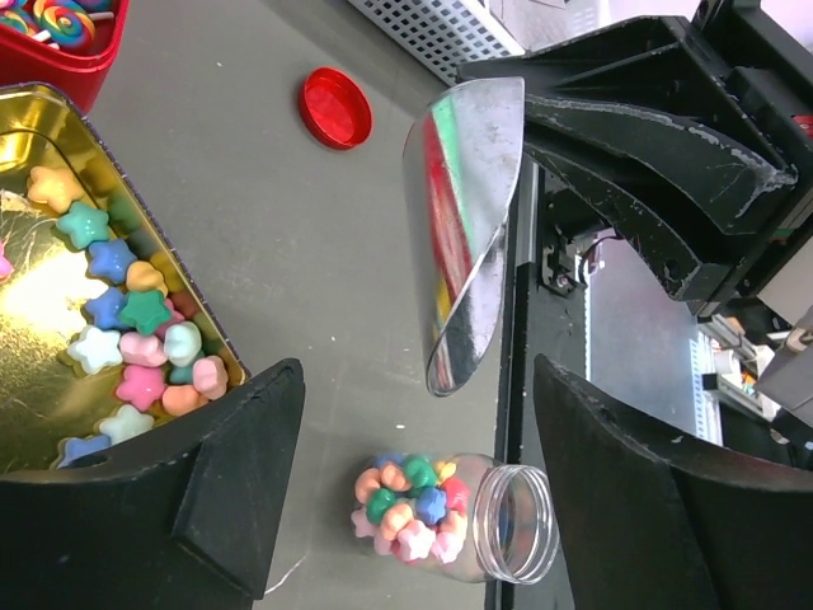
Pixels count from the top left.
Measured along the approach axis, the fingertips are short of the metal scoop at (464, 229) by 13 millimetres.
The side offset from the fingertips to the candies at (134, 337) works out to 143 millimetres left.
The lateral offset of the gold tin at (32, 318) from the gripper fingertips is 184 millimetres left.
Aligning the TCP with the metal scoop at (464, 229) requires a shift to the right.
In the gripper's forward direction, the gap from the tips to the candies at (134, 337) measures 66 millimetres.
